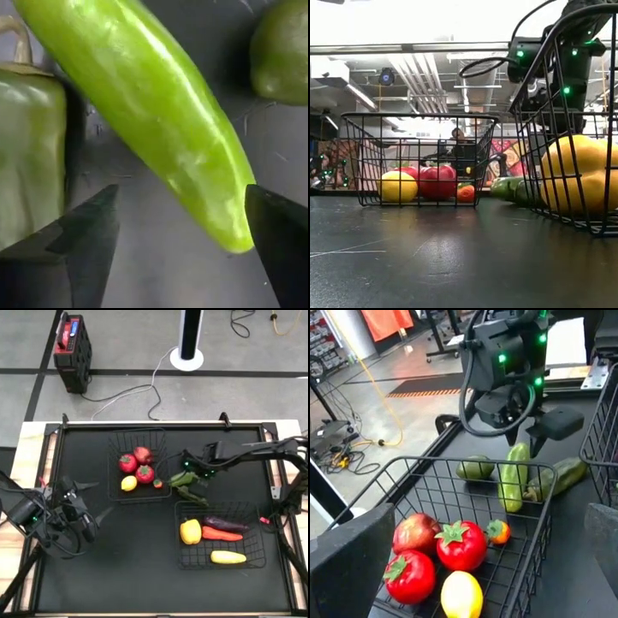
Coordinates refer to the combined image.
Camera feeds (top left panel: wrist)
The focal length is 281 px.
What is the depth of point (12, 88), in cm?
11.3
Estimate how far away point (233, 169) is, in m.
0.129
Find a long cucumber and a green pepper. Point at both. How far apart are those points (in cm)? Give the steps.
Long cucumber: at (147, 111), depth ≈ 11.8 cm
Green pepper: at (20, 154), depth ≈ 12.1 cm
Difference in the image plane ≈ 5.8 cm
Depth difference = 12.1 - 11.8 = 0.3 cm
Distance = √(difference in the image plane² + depth difference²) = √(5.8² + 0.3²) = 5.8 cm
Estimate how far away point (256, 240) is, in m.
0.097
